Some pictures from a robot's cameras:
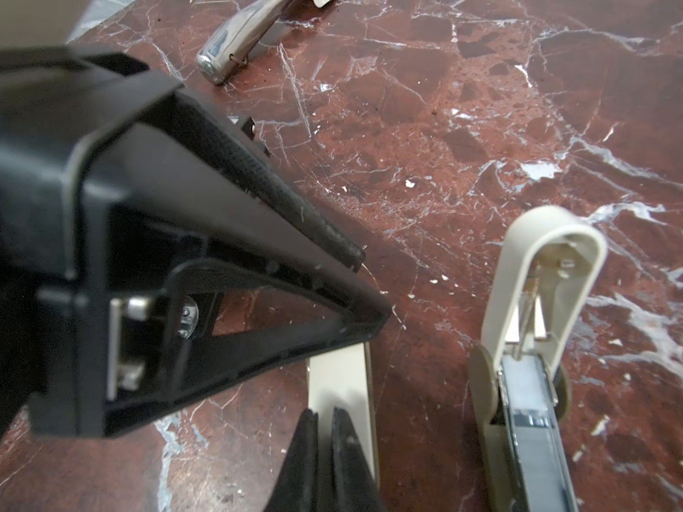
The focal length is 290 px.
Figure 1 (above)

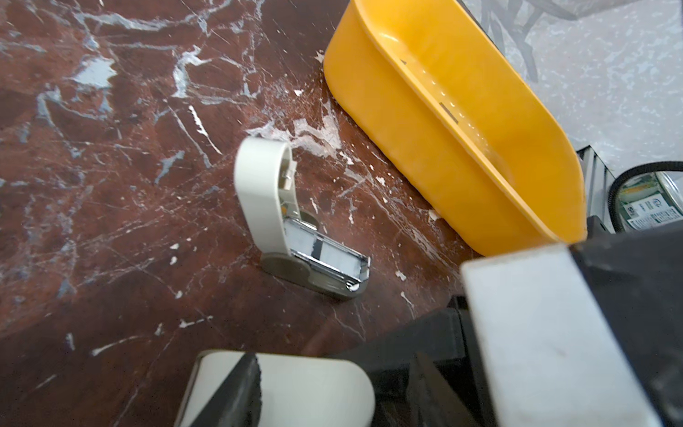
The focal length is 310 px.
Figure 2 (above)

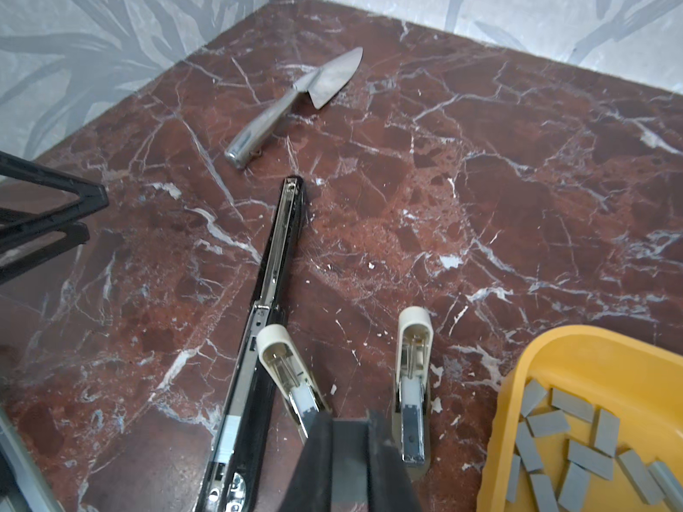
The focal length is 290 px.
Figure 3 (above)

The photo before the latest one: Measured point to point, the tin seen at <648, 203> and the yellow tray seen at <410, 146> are 459 millimetres apart.
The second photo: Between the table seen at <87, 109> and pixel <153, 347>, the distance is 109 millimetres.
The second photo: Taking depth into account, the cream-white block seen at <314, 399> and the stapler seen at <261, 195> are 64 millimetres apart.
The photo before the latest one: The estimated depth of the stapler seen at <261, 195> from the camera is 108 millimetres.
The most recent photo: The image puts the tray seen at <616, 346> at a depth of 180 millimetres.
